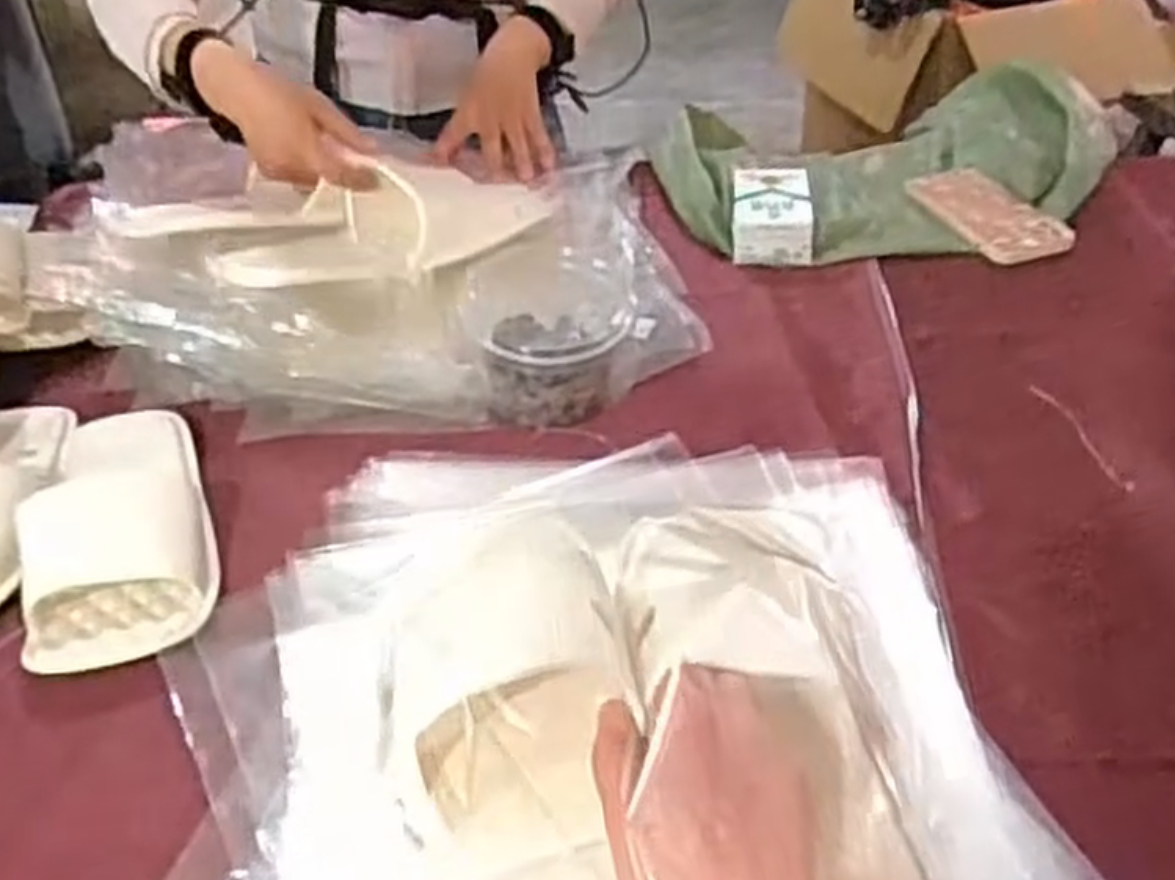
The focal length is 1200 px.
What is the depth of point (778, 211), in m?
1.030
